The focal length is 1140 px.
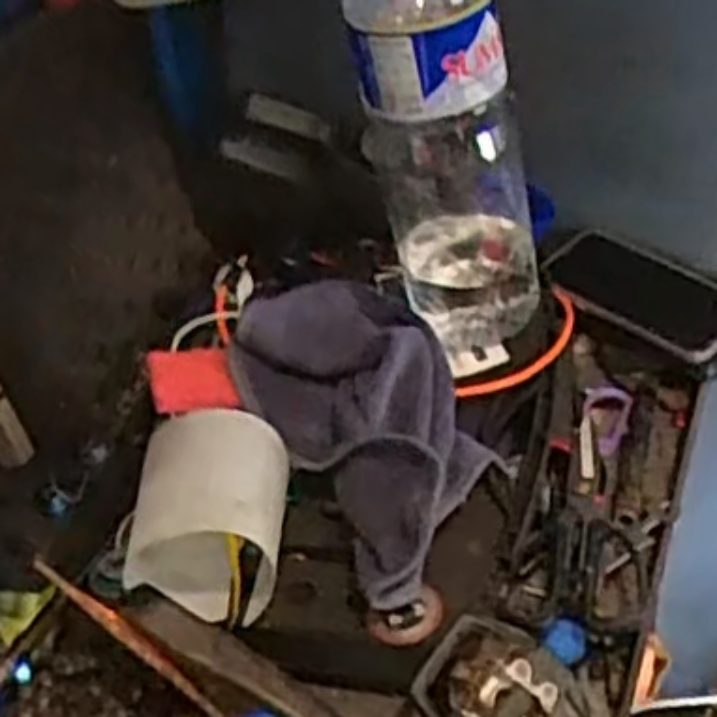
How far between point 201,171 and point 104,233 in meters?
0.09

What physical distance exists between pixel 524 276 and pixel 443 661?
0.30 meters

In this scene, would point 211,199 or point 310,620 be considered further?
point 211,199

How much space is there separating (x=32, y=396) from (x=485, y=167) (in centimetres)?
31.7

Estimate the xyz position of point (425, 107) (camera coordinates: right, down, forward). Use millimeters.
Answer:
(39, -148, 664)

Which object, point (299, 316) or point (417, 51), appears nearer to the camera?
point (417, 51)

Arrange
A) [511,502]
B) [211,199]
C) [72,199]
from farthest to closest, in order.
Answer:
[211,199] > [72,199] > [511,502]

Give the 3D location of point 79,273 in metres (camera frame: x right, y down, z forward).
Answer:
(-0.185, -0.057, 0.768)

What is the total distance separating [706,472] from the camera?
1.05 m

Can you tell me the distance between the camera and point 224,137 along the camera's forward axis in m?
0.80

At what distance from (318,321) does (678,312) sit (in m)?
0.30

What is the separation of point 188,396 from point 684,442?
0.34 meters

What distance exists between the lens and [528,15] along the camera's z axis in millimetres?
731

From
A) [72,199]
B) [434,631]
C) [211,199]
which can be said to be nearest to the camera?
[434,631]

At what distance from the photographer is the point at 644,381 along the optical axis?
0.83 m

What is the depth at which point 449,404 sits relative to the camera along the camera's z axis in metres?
0.71

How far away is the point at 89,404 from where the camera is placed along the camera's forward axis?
761 mm

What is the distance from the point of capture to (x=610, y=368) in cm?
84.1

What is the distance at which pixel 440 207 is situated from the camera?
2.633 ft

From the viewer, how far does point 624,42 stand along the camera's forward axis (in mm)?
749

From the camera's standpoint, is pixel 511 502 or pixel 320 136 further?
pixel 320 136

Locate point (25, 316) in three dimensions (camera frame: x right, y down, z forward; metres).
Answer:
(-0.205, -0.027, 0.719)

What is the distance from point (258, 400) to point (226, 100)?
0.22 metres
